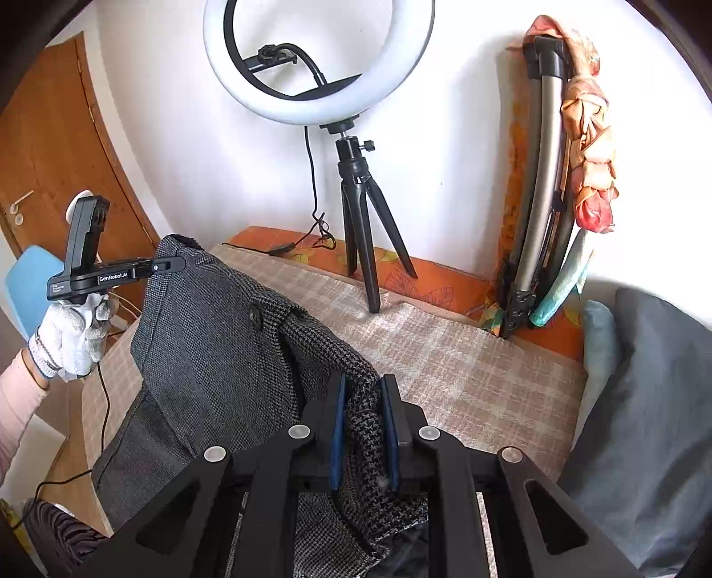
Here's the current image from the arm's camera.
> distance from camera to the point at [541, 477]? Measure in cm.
5.1 cm
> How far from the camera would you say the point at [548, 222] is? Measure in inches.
7.3 in
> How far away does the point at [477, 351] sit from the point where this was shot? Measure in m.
0.272 m
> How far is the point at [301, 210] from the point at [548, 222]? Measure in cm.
43.4 cm
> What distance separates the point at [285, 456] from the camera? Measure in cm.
6.3 cm
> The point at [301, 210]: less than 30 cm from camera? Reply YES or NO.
NO
